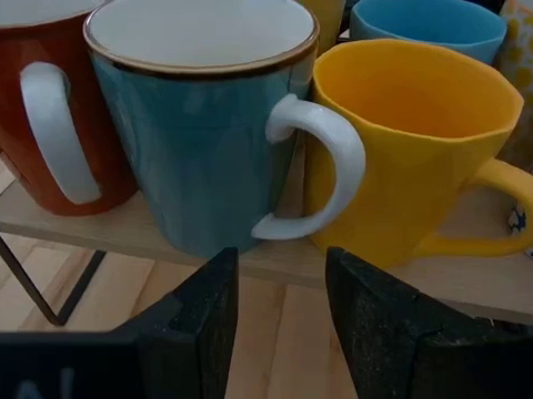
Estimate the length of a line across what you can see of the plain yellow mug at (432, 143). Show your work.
True size ≈ 10.4 cm
Edge pixels: (432, 255), (433, 46)
Size in the image = √((433 − 432)² + (255 − 46)²) = 209 px
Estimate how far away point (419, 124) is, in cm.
19.1
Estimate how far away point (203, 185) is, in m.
0.154
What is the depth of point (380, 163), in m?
0.134
